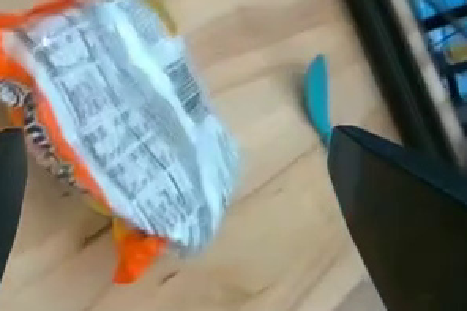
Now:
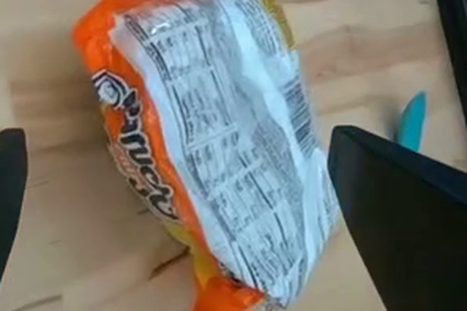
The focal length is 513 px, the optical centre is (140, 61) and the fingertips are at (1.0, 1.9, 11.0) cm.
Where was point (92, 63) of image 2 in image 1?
out of view
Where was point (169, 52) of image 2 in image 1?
[56, 54]
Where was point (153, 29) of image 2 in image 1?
[40, 37]
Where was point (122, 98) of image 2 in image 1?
[21, 98]
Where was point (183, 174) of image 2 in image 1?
[80, 151]
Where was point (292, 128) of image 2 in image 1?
[179, 101]
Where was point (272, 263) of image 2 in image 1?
[170, 213]
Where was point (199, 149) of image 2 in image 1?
[94, 129]
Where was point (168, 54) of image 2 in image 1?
[54, 56]
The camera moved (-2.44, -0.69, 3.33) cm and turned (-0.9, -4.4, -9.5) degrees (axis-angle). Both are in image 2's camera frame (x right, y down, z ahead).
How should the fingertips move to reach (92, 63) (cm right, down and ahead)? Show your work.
Match in image 1: out of view, so can't triangulate
Depth by eye: about 15.0 cm
Right of the camera = (x - centre x) * depth / focal length = (92 - 140) * 15.0 / 513 = -1.4 cm
Down from the camera = (y - centre y) * depth / focal length = (63 - 61) * 15.0 / 513 = 0.1 cm
From the fingertips = (right, down, depth) - fingertips = (-1.4, 0.1, 15.0) - (1.0, 1.9, 11.0) = (-2.4, -1.8, 4.0) cm
If I closed now, would that point be between the fingertips? no
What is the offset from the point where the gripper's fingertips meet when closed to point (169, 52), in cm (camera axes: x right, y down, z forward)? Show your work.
Match in image 1: (56, 54)
Lens distortion: small
Without the rotation = (56, 54) rotated by (0.9, 4.4, 9.5) degrees = (99, 36)
Disparity in x = 99 - 169 = -70 px
Pixels from centre = 99 - 140 = -41 px
Depth = (focal length * move right - pixels from centre * move ahead) / disparity = (513 * (-2.44) - (-41) * 3.33) / (-70) = (-1251.72 - (-136.53)) / (-70) = -1115.19 / (-70) = 15.9 cm
Right of the camera = (x - centre x) * depth / focal length = (169 - 140) * 15.9 / 513 = 0.9 cm
Down from the camera = (y - centre y) * depth / focal length = (52 - 61) * 15.9 / 513 = -0.3 cm
From the fingertips = (right, down, depth) - fingertips = (0.9, -0.3, 15.9) - (1.0, 1.9, 11.0) = (-0.1, -2.2, 4.9) cm
If I closed now, would that point be between the fingertips? no
